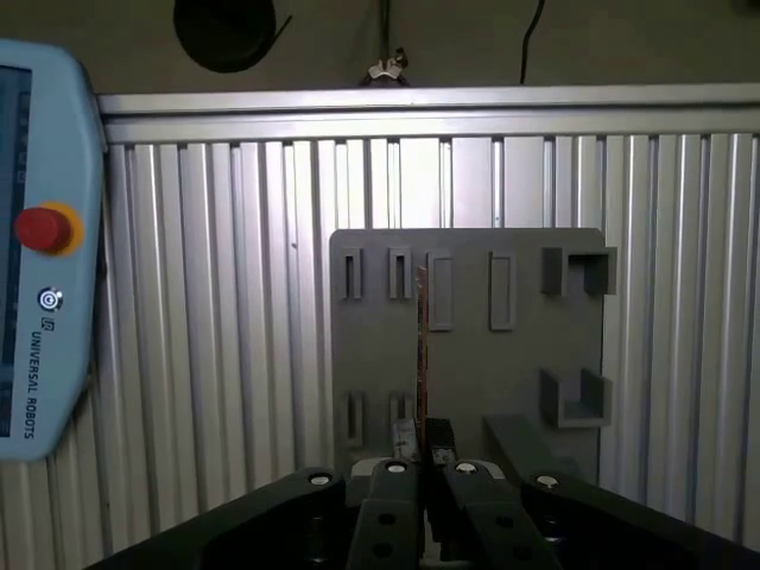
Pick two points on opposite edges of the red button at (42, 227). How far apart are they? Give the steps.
Actual size ≈ 2.9 cm
Edge pixels: (42, 207), (42, 252)
Size in pixels = 252 - 207 = 45 px
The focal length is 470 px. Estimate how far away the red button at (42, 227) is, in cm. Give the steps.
Distance from the camera = focal length × actual size / size in pixels = 470 × 2.9 / 45 = 30.3 cm
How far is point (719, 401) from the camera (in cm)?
37.0
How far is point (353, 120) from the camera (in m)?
0.350
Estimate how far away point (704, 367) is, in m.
0.368
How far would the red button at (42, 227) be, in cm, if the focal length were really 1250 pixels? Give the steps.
Distance from the camera = focal length × actual size / size in pixels = 1250 × 2.9 / 45 = 80.6 cm
